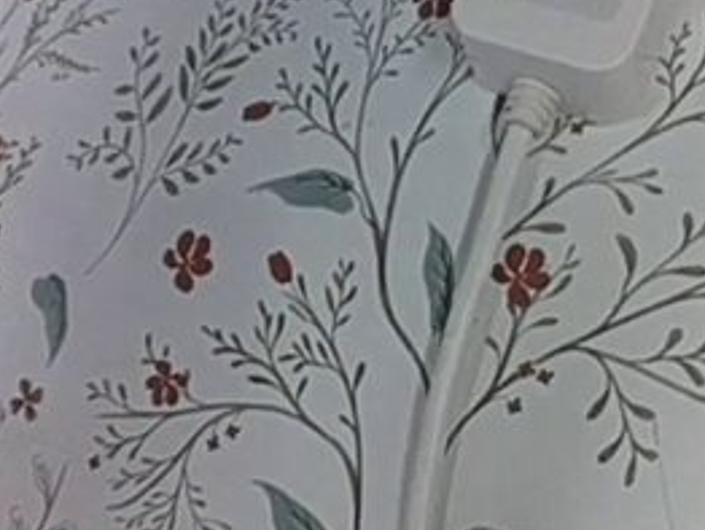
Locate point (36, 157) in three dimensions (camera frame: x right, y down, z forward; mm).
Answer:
(-106, -33, 294)

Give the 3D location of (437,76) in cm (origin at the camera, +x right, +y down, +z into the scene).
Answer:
(2.4, -5.3, 25.5)

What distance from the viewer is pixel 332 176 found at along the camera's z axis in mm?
257

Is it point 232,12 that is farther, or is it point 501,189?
point 232,12

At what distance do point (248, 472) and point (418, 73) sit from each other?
0.120m

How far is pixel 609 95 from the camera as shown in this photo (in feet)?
0.744

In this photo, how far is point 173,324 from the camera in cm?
26.0

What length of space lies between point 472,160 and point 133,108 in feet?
0.370

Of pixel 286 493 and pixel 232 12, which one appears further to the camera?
pixel 232 12

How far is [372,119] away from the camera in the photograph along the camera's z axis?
10.14 inches

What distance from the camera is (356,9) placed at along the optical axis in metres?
0.270

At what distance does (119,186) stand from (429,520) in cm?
13.7

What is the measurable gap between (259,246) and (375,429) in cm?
6.1

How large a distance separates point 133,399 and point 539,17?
0.154m

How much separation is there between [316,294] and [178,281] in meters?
0.043

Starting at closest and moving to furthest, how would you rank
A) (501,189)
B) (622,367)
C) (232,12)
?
1. (622,367)
2. (501,189)
3. (232,12)

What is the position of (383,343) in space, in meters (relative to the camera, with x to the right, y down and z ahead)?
(0.008, 0.020, 0.239)

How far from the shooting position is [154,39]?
0.957 ft

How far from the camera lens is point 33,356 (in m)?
0.274

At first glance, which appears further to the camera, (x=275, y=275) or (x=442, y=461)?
(x=275, y=275)

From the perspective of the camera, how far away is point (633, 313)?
0.721ft

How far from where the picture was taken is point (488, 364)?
229 millimetres

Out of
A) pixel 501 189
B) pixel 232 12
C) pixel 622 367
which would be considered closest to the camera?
pixel 622 367
